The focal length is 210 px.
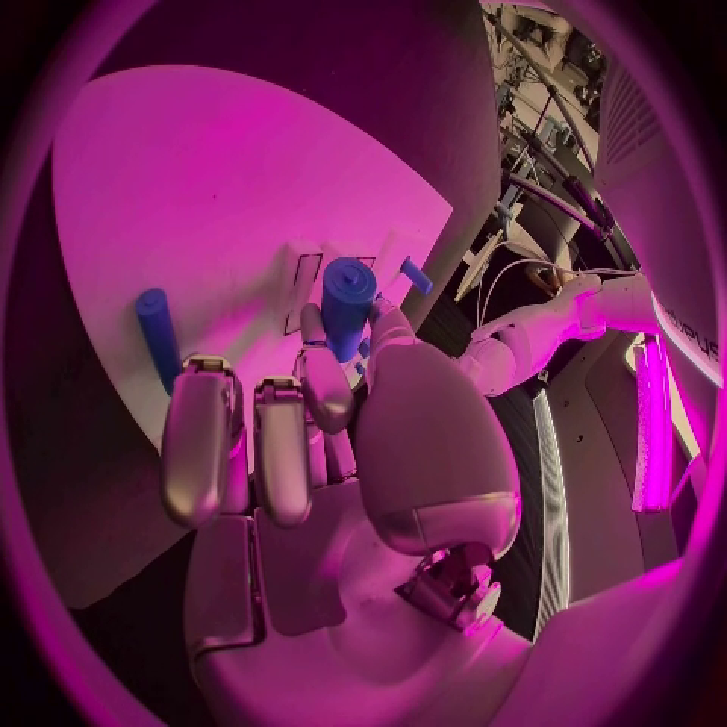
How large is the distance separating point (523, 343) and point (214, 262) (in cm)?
45.1

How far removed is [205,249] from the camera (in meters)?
0.071

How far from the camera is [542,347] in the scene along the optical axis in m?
0.306

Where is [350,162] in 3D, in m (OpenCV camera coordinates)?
(-0.005, -0.094, 0.099)

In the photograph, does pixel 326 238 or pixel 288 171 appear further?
pixel 326 238

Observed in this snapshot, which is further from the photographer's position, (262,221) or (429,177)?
(429,177)

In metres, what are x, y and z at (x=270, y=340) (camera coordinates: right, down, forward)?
(-0.068, -0.014, 0.149)

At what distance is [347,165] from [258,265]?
0.229 ft

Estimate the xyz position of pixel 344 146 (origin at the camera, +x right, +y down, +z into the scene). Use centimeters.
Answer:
(-0.8, -9.5, 8.9)

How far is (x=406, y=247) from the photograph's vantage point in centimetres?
22.6

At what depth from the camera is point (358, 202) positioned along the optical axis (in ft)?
0.413

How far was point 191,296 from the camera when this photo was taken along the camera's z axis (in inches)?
3.06

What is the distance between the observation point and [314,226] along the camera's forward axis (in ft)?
0.371

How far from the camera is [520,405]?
6.141 feet

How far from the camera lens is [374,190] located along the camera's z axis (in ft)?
0.423

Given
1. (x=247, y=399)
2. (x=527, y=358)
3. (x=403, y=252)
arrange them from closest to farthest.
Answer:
(x=247, y=399) < (x=403, y=252) < (x=527, y=358)

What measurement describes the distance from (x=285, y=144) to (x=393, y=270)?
180 millimetres

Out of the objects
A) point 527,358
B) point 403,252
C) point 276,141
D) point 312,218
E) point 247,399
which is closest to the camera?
point 276,141

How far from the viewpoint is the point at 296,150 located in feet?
0.241

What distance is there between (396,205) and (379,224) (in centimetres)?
2.2

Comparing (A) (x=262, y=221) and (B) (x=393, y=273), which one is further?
(B) (x=393, y=273)

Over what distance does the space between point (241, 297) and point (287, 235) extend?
3.8cm

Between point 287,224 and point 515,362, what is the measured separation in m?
0.414
